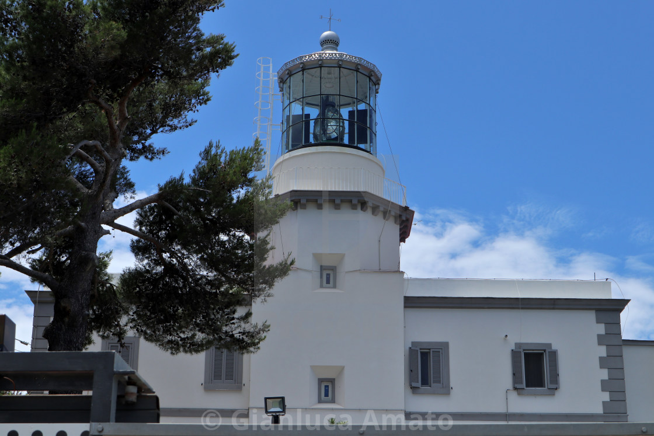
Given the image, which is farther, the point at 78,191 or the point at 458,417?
the point at 458,417

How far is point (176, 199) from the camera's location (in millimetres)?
10938

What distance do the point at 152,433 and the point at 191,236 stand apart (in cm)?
593

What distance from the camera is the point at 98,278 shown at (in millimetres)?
11867

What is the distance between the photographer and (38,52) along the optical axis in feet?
30.5

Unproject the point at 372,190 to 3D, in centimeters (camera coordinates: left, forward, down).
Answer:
(-104, 1638, -62)

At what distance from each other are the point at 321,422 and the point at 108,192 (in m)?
6.66

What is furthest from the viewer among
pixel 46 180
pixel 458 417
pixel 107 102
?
pixel 458 417

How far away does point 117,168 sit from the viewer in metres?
10.9

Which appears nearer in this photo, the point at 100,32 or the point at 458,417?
the point at 100,32

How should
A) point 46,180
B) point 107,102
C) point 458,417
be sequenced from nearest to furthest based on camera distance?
1. point 46,180
2. point 107,102
3. point 458,417

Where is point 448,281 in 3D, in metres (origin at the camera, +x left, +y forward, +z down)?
(-2.78, 16.50, 1.45)

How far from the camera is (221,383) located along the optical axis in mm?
15516

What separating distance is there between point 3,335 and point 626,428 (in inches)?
214

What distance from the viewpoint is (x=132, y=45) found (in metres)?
9.58

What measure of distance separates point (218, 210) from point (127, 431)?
19.5 ft

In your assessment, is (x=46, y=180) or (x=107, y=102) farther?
(x=107, y=102)

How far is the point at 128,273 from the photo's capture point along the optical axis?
12.1 m

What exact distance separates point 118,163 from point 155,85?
207 cm

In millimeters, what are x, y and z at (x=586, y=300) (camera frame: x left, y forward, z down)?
(-5717, 15906, 1826)

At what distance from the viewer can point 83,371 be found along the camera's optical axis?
5.25m

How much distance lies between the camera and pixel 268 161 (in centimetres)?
1791

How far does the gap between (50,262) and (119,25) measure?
4.19 meters
